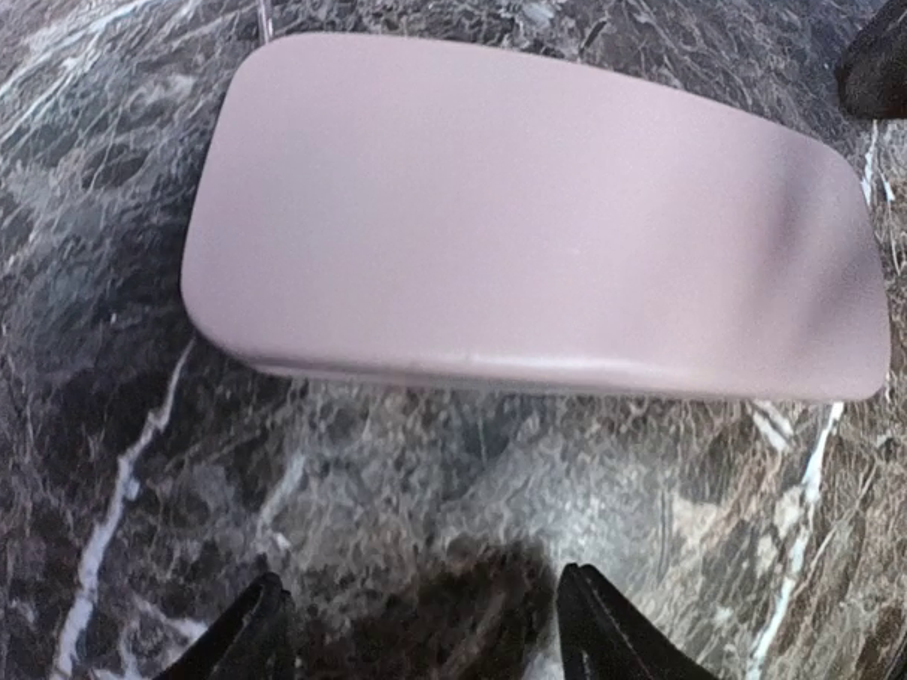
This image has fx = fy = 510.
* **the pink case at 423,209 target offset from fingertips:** left by 0.1 cm / up by 7.0 cm / forward by 2.3 cm
